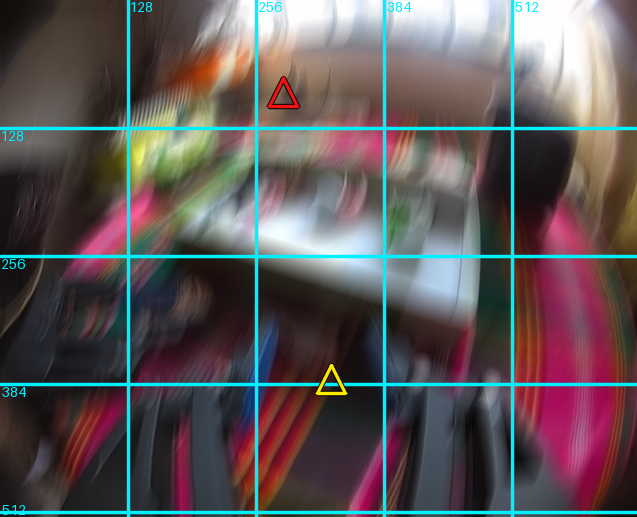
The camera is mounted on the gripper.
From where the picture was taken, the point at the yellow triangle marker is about 126 mm away.
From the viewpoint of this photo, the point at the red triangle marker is 408 mm away.
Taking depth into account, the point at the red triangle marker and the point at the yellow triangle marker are 513 mm apart.
